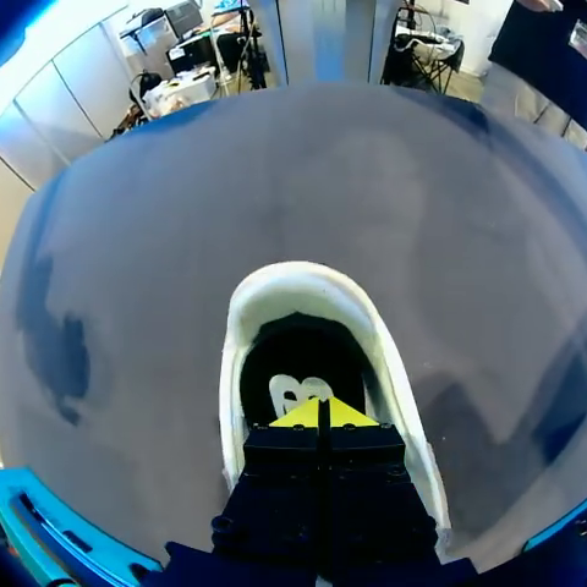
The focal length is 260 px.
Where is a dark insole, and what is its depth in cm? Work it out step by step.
Pixel: (301, 347)
Edge pixels: (241, 373), (366, 357)
Size in the image = sqrt((366 - 241)^2 + (373 - 357)^2) = 126 px
True size ≈ 5.4 cm
Distance from the camera = focal length * true size / size in the image = 260 * 5.4 / 126 = 11.1 cm
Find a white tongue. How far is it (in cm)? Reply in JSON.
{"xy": [291, 391], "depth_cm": 10.8}
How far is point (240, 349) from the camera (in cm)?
10.2
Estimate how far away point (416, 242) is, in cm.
21.4
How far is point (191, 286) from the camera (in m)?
0.21
